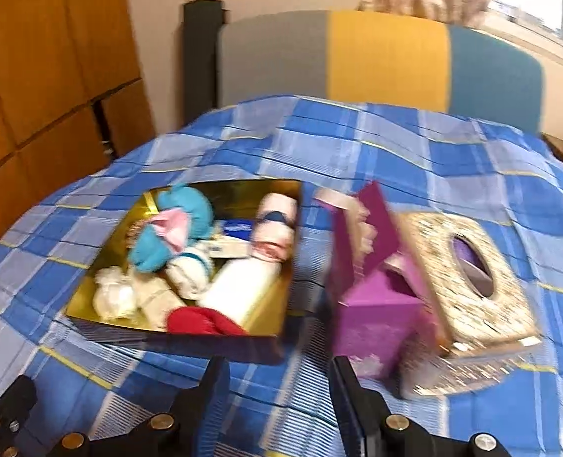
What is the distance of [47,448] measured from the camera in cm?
19.4

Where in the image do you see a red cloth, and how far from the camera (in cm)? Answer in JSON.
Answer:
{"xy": [200, 322], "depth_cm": 28.9}

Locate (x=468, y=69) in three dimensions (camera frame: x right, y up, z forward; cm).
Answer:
(58.3, 53.8, 75.0)

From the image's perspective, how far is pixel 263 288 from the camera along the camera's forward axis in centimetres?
35.1

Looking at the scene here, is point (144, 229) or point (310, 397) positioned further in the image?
point (144, 229)

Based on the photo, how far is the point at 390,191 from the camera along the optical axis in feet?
1.85

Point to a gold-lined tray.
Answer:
(285, 302)

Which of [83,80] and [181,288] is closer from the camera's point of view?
[181,288]

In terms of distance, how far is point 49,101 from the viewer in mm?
771

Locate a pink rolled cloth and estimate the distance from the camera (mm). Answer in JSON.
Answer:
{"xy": [276, 228], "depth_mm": 376}

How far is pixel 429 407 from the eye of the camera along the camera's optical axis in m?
0.23

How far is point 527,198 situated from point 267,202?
0.55 meters

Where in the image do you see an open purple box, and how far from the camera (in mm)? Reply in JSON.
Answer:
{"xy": [370, 293], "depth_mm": 195}

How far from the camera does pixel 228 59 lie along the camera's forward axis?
3.135 feet

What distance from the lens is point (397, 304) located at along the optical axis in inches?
7.54

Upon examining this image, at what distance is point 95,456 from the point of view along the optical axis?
0.05m

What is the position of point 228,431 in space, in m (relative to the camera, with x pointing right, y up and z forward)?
(-0.048, -0.179, 0.226)

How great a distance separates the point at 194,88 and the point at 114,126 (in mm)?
376

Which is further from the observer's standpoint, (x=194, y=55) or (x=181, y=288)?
(x=194, y=55)

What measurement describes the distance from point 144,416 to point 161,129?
4.894ft

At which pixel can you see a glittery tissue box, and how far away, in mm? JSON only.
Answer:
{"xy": [469, 282], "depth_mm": 215}

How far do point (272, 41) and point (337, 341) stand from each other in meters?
0.99
